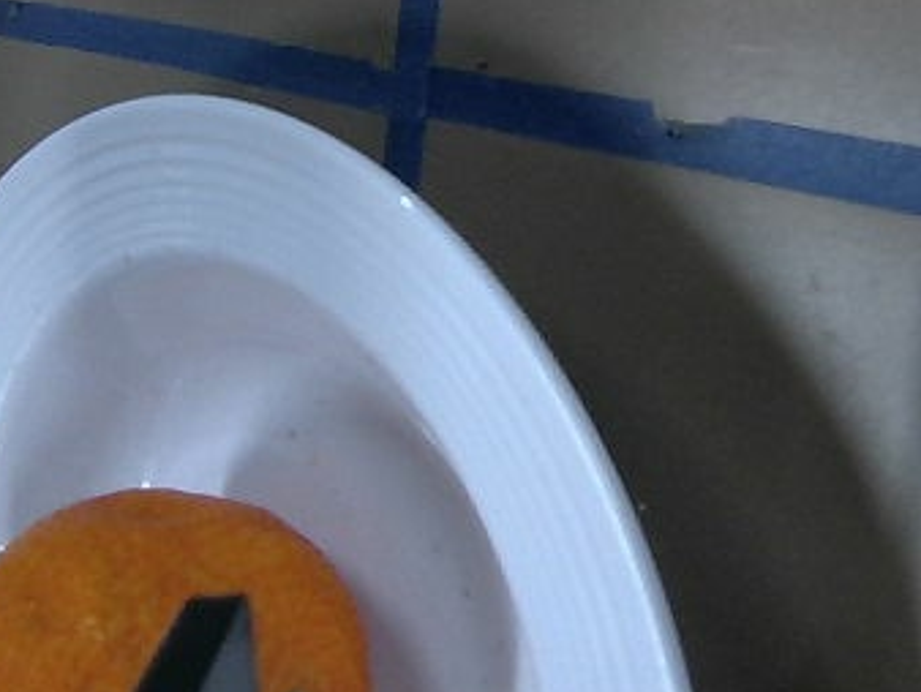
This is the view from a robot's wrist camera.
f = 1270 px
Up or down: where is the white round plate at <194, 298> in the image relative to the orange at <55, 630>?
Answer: up
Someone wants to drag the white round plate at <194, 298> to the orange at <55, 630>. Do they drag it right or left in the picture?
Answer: left
